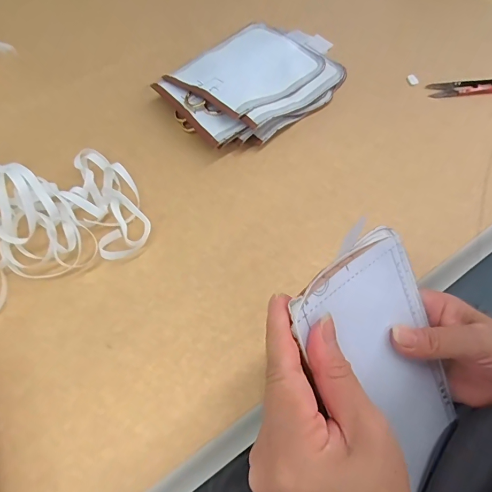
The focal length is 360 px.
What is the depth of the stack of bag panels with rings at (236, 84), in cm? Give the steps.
Edges: (181, 122), (322, 38)
Actual size ≈ 21.1 cm
Apparent size = √((322 − 181)² + (122 − 38)²) = 164 px
Depth = focal length × actual size / apparent size = 360 × 21.1 / 164 = 46.3 cm
